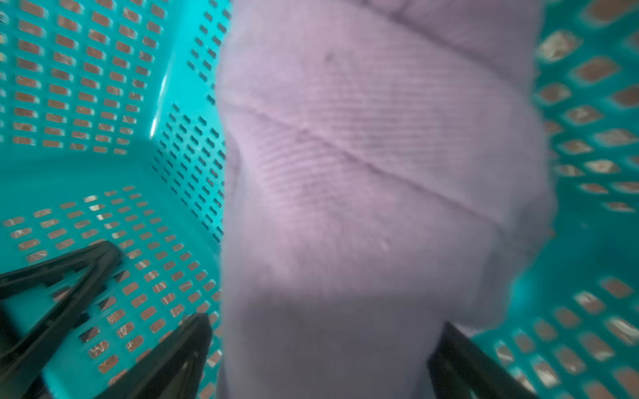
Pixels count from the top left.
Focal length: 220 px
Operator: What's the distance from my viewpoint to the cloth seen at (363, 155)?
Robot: 2.2 inches from the camera.
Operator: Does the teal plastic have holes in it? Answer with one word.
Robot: Yes
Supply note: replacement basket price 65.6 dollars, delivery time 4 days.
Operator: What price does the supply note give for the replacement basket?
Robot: The replacement basket is priced at 65.6 dollars.
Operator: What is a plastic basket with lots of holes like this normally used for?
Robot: It is normally used for holding or carrying things such as laundry.
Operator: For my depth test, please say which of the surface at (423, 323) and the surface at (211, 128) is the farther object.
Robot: The more distant is the surface at (211, 128).
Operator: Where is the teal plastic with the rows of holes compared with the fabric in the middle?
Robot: The teal plastic is behind and around the fabric.
